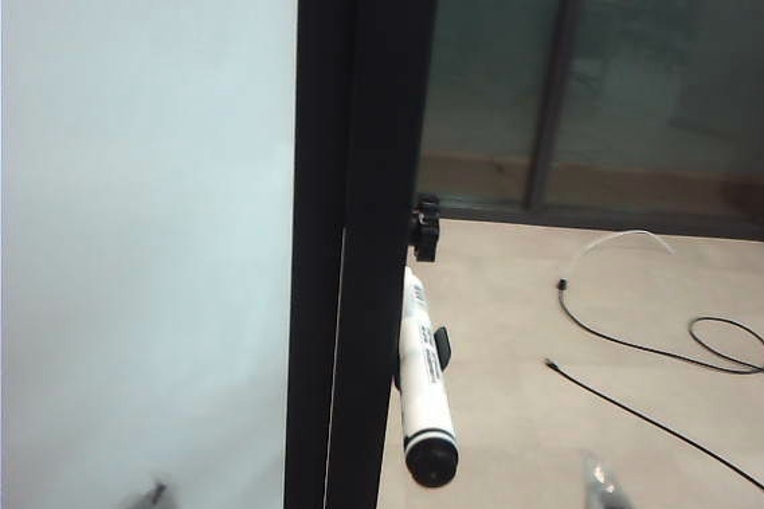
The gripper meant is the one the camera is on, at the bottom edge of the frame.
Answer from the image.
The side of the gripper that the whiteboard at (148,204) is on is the left.
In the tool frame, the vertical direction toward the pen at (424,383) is down.
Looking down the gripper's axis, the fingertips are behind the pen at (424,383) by 0.09 m.
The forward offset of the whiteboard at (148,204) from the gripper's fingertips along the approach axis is 0.10 m.
